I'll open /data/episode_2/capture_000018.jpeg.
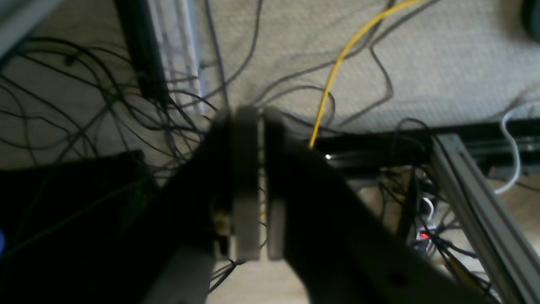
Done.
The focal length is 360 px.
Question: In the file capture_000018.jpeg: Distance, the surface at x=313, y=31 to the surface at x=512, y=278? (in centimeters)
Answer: 45.9 cm.

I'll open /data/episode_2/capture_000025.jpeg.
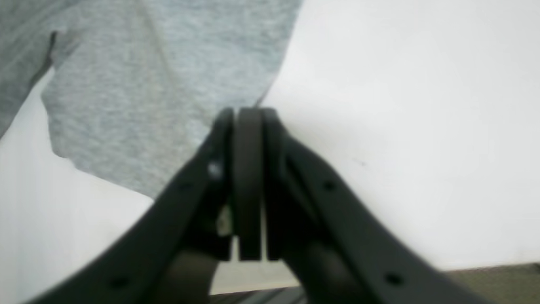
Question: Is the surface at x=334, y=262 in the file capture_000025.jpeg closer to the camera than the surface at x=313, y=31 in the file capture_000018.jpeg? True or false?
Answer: True.

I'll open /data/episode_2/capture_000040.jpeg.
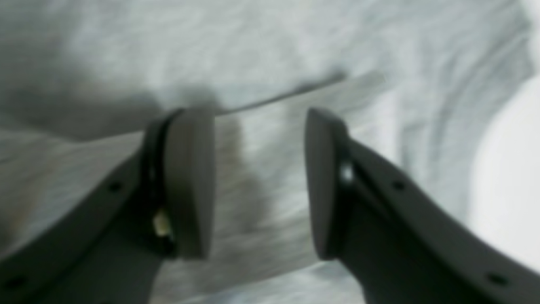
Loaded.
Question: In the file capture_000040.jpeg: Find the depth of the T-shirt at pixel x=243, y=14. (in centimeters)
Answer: 20.0 cm.

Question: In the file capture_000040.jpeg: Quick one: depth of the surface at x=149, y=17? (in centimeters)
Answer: 19.4 cm.

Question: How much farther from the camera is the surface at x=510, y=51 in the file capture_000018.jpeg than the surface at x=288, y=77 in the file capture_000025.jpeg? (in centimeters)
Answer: 48.6 cm.

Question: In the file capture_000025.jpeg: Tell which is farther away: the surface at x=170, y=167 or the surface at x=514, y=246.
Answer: The surface at x=170, y=167.

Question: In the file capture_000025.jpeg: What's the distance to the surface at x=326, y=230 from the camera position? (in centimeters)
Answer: 7.2 cm.

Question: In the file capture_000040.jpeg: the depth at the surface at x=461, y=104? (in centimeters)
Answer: 20.5 cm.

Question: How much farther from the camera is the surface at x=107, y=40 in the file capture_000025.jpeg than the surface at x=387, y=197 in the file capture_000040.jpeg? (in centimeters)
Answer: 13.0 cm.

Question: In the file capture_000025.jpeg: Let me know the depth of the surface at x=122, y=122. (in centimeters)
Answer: 19.4 cm.

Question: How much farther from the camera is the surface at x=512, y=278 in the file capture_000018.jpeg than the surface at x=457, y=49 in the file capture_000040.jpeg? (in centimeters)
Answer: 27.1 cm.

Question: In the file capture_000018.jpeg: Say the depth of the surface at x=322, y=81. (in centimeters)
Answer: 67.0 cm.

